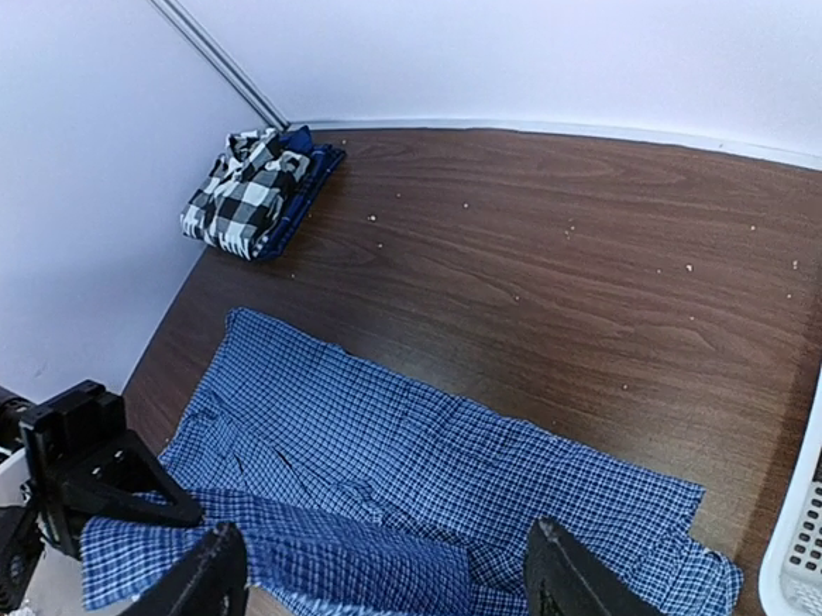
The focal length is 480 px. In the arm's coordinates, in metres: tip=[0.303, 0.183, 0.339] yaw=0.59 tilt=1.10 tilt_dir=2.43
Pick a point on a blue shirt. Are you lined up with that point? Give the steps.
Blue shirt: pixel (413, 468)
Spot straight below the gripper: (577, 564)
Gap right in the image ≈ -0.134 m
Gap up in the image ≈ 0.107 m
Image right, in the arm's axes = (cos(yaw), sin(yaw)) = (cos(0.59), sin(0.59)) = (0.831, 0.556)
Image up, in the arm's axes = (-sin(yaw), cos(yaw)) = (-0.556, 0.831)
Move = gap right * image right + gap up * image up = -0.134 * (0.831, 0.556) + 0.107 * (-0.556, 0.831) = (-0.171, 0.014) m
Target = tip + move = (0.303, 0.183) + (-0.171, 0.014) = (0.132, 0.197) m
Distance to move = sqrt((-0.171)^2 + 0.014^2) = 0.172 m
Lined up (within 0.02 m)? 0.172 >= 0.02, so no
